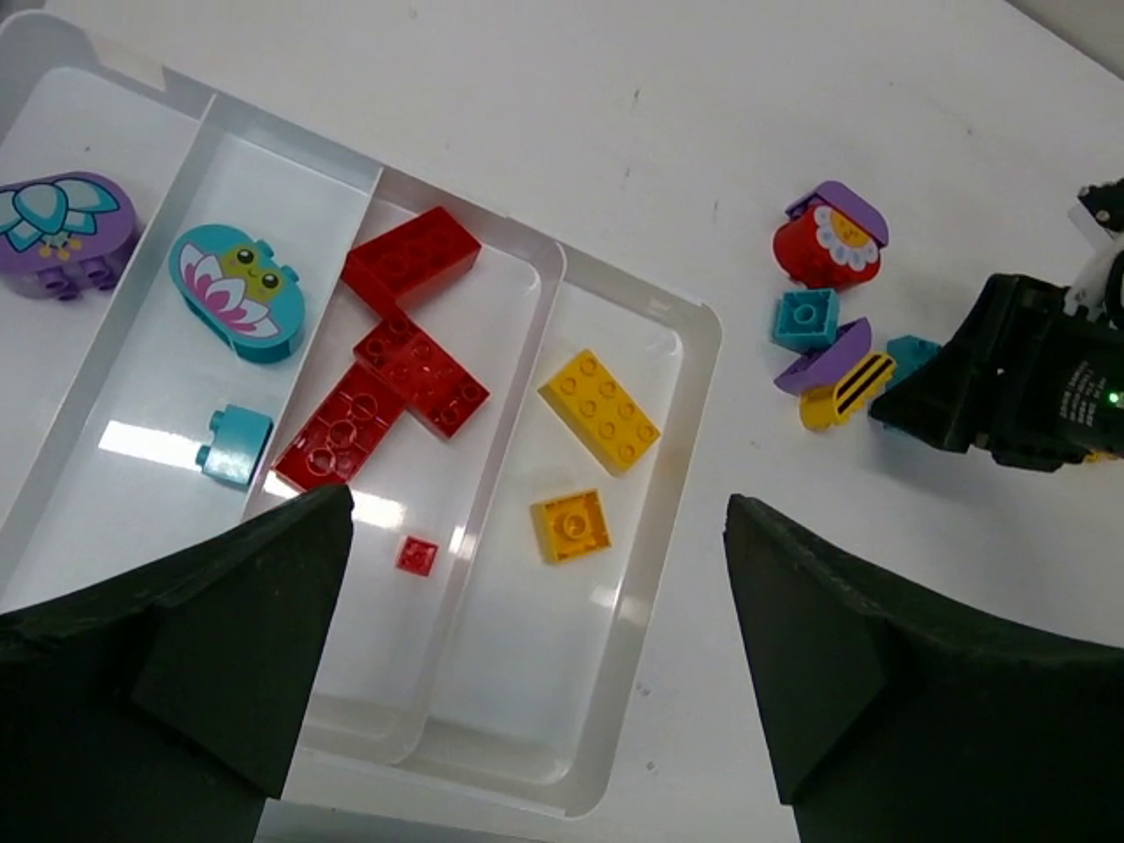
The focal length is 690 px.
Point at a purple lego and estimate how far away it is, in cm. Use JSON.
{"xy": [64, 230], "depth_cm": 28.4}
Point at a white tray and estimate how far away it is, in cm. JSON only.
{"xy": [685, 455], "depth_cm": 37.5}
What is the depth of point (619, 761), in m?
0.369
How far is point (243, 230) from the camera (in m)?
0.309
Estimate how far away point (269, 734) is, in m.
0.110
